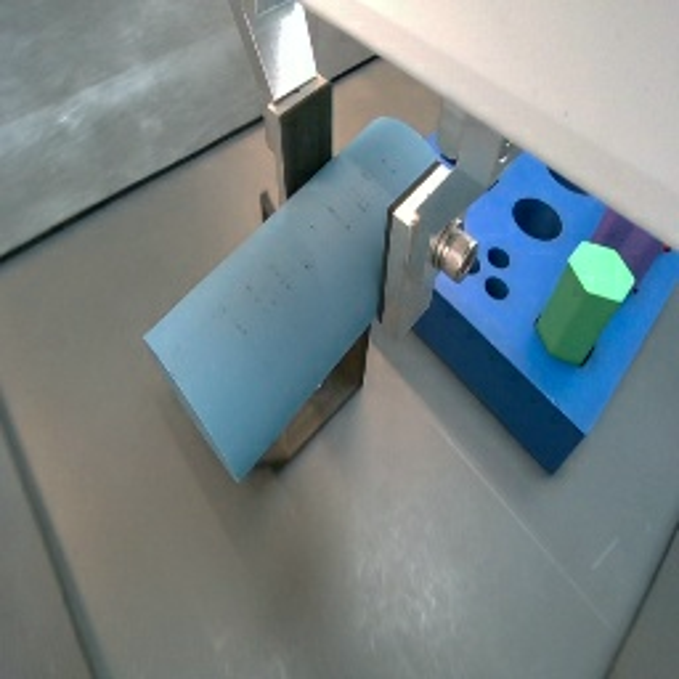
Is the surface at (425, 624) farther from the camera than the surface at (91, 306), or is it the other way around?
Answer: surface at (91, 306)
Please tell me the depth of the surface at (531, 385) as seen from the camera. Give it in millimetres. Leave out the unit.
Answer: 285
Which is closer: the surface at (608, 407), the surface at (205, 57)?
Answer: surface at (608, 407)
the depth at the surface at (64, 473)? Give it in millimetres. Leave out the unit.
Answer: 295
So how far away from us is the surface at (526, 476) in this picture? Give it in millimetres. Leave out the unit.
Answer: 305
